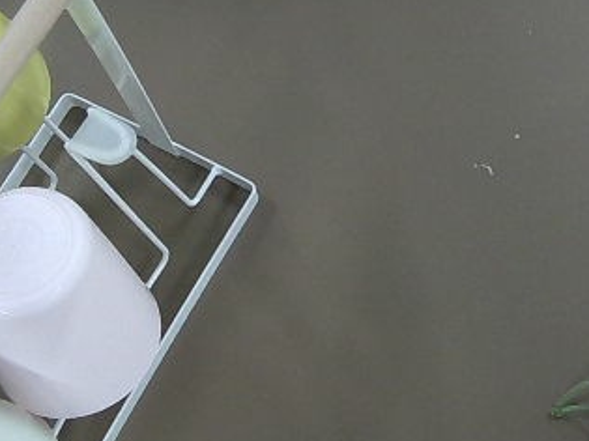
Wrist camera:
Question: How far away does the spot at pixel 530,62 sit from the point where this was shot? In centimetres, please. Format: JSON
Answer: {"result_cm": 49.5}

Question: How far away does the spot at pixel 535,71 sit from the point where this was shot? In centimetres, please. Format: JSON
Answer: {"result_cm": 49.3}

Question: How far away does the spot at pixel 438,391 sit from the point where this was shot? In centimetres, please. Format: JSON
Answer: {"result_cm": 43.8}

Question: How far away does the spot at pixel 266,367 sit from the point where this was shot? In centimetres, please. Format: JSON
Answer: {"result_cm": 44.8}

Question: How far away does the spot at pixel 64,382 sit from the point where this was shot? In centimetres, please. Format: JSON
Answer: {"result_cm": 33.7}

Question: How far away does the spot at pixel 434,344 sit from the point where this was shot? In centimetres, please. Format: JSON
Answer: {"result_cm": 44.6}

